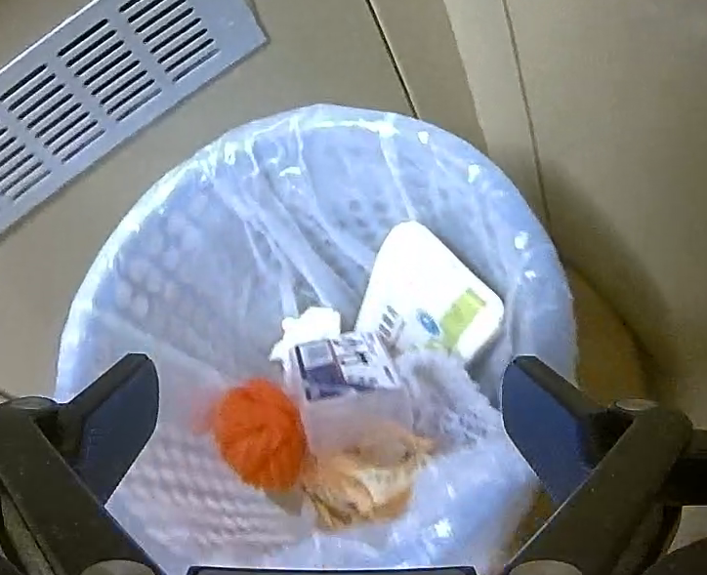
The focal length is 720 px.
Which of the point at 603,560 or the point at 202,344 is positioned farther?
the point at 202,344

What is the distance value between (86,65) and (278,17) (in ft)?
0.34

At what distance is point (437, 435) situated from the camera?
1.155ft

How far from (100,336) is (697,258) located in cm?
29.7

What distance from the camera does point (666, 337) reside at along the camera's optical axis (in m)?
0.41

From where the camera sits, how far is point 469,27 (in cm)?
40.7

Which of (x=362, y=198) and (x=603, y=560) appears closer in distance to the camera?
(x=603, y=560)

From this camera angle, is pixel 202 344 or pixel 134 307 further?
pixel 202 344

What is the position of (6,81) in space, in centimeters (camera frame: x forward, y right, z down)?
(31.3, -16.7, -9.6)

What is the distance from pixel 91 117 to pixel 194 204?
0.243 ft

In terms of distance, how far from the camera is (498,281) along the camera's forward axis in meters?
0.33

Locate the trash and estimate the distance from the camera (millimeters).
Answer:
(332, 395), 402 millimeters

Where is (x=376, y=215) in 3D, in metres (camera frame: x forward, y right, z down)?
(0.400, 0.013, -0.039)

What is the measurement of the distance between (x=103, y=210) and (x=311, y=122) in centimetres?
13.6

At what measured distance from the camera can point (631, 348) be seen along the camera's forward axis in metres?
0.47

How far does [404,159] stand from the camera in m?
0.36

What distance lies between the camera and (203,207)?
392 mm

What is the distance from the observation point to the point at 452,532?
26.1cm

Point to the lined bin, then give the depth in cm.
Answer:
[176,240], 39.6 cm
